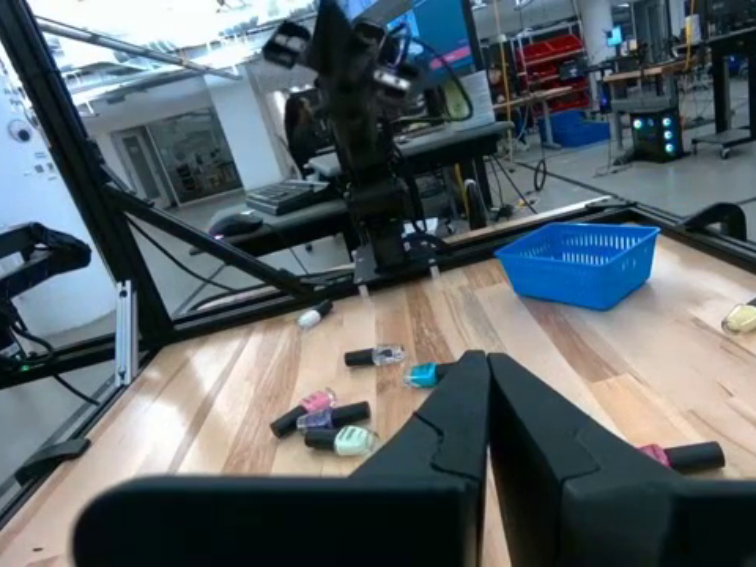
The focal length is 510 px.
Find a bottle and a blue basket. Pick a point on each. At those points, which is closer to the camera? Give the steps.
Bottle: at (352, 441), depth ≈ 39.9 cm
Blue basket: at (580, 265), depth ≈ 50.3 cm
Compare the depths: 39.9 < 50.3
Closer to the camera: bottle
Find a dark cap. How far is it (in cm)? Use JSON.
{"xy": [320, 438], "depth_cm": 41.2}
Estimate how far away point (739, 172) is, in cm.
382.5
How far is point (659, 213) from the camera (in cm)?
72.0
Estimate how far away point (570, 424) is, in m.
0.071
